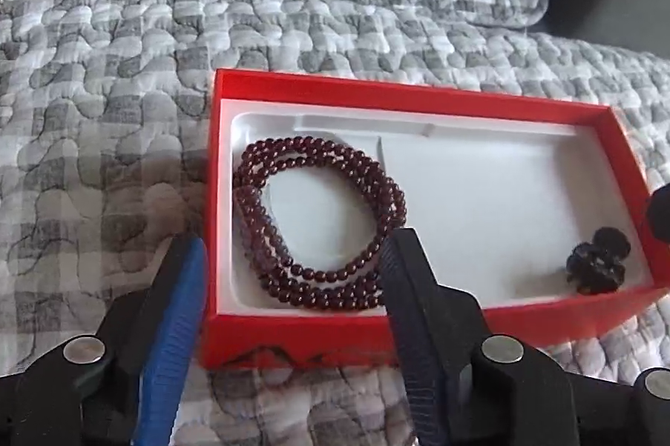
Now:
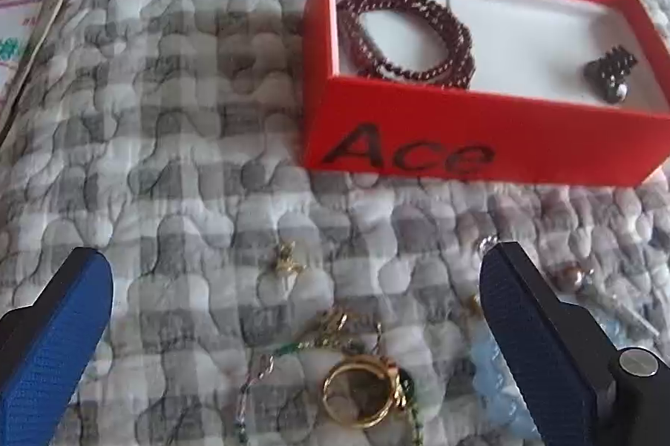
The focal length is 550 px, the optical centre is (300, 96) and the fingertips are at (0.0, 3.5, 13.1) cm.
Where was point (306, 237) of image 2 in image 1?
out of view
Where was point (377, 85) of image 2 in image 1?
[273, 318]
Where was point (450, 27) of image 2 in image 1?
[380, 191]
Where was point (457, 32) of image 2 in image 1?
[388, 199]
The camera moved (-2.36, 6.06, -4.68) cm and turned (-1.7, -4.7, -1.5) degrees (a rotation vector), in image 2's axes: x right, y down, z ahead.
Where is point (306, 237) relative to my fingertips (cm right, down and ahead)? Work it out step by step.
Same point in image 1: out of view, so can't triangulate
Depth ≈ 20.6 cm
Right of the camera = (x − centre x) × depth / focal length = (306 − 300) × 20.6 / 550 = 0.2 cm
Down from the camera = (y − centre y) × depth / focal length = (237 − 96) × 20.6 / 550 = 5.3 cm
Offset = (right, down, depth) − fingertips = (0.2, 5.3, 20.6) − (0.0, 3.5, 13.1) = (0.2, 1.8, 7.5) cm
Would the fingertips close on that exact spot? no
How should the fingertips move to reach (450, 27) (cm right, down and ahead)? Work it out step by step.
Same point in image 1: (380, 191)
Lens distortion: small
Without the rotation = (380, 191) rotated by (1.7, 4.7, 1.5) degrees = (424, 178)
Disparity in y = 178 − 27 = 151 px
Pixels from centre = 178 − 96 = 82 px
Depth = (focal length × move down − pixels from centre × move ahead) / disparity = (550 × 6.06 − 82 × (-4.68)) / 151 = (3333 − (-383.76)) / 151 = 3716.76 / 151 = 24.6 cm
Right of the camera ≈ 6.9 cm
Down from the camera ≈ -3.2 cm
Offset = (right, down, depth) − fingertips = (6.9, -3.2, 24.6) − (0.0, 3.5, 13.1) = (6.9, -6.7, 11.5) cm
Would the fingertips close on that exact spot? no
